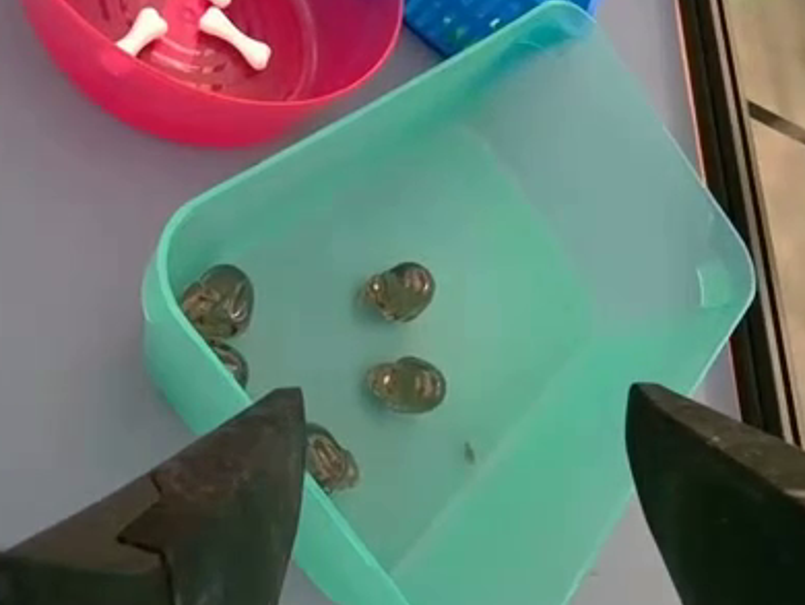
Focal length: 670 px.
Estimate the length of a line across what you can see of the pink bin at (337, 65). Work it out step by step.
Real size: about 10.1 cm
Edge pixels: (44, 43), (395, 43)
Apparent size = 395 - 44 = 351 px
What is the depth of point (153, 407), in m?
0.188
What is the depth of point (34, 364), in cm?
17.6
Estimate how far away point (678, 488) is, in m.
0.088
